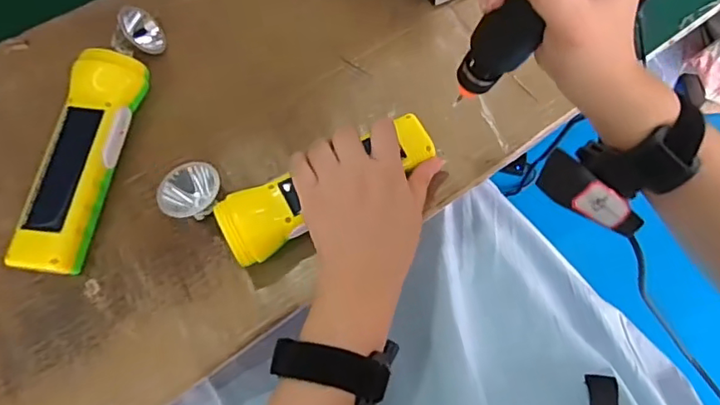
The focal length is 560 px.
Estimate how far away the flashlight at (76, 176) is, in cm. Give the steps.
Endpoints: (121, 52), (41, 273)
True size ≈ 17.7 cm
Size in the image = √((121 − 41)² + (273 − 52)²) = 235 px
Distance = focal length × true size / size in the image = 560 × 17.7 / 235 = 42.2 cm
